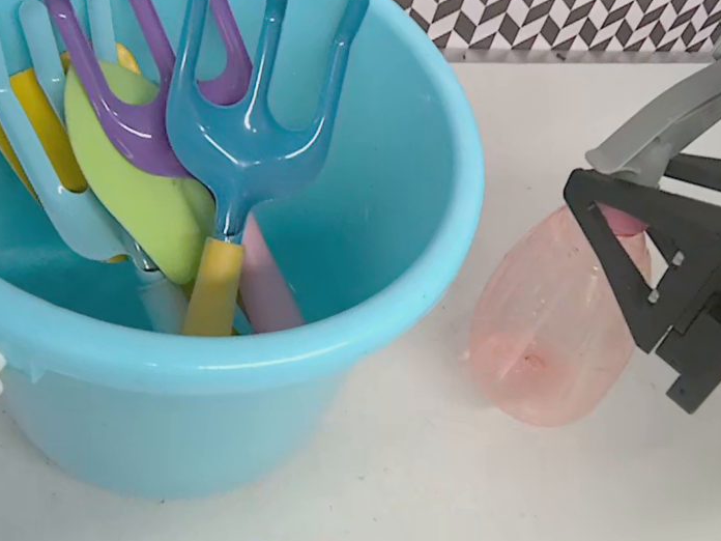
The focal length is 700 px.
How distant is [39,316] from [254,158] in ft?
0.457

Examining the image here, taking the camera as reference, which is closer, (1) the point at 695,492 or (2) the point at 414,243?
(2) the point at 414,243

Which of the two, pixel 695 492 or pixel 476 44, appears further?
pixel 476 44

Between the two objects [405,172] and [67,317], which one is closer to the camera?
[67,317]

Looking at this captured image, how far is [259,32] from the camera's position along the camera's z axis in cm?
32.7

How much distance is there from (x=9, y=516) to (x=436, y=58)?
272mm

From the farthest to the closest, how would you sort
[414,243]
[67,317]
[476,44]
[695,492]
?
[476,44] > [695,492] > [414,243] > [67,317]

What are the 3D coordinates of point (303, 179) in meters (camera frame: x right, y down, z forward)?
(-0.025, -0.039, 0.319)

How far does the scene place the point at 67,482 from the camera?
0.334 m

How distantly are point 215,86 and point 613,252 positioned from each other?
0.619 ft

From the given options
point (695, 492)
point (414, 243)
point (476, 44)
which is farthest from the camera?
point (476, 44)

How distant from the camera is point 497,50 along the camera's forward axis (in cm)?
69.4

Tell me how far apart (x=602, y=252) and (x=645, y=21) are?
1.773 feet

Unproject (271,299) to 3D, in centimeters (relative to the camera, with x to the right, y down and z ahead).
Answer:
(-3.9, 1.3, 32.2)

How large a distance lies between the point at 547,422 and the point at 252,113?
222 millimetres

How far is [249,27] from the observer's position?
0.326 meters

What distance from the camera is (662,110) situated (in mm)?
311

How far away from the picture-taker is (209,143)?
29.9 centimetres

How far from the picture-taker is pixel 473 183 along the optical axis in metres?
0.278

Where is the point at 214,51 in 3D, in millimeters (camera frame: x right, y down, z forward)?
(-65, -93, 317)

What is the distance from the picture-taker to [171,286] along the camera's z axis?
31.0 centimetres

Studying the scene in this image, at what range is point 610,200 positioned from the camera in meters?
0.291

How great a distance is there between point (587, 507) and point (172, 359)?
0.321 metres
